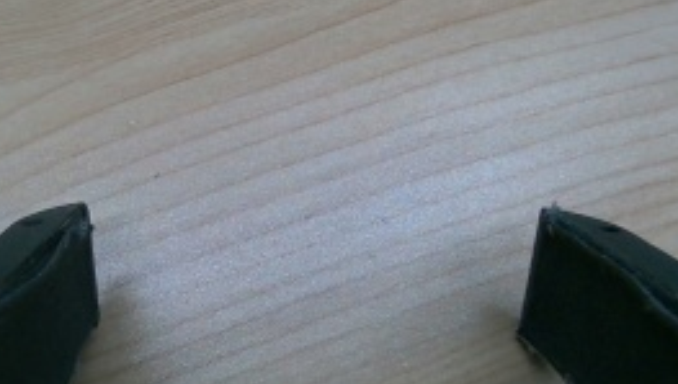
Input: Distance of pixel (351, 140) from the lens? Give it in cm. Tell me briefly.
Output: 12.6 cm, roughly.
Input: Distance of pixel (467, 112) from the lens? Give it in cm. Tell me briefly.
Output: 13.4 cm, roughly.
Input: Distance of pixel (411, 55) from the lens? Give it in cm. Tell me briefly.
Output: 14.0 cm, roughly.
Input: Distance of pixel (109, 331) from the lens? Give it in cm. Tell me briefly.
Output: 9.9 cm, roughly.
Input: Distance of pixel (192, 320) from the lens? Give it in cm. Tell me briefly.
Output: 10.2 cm, roughly.
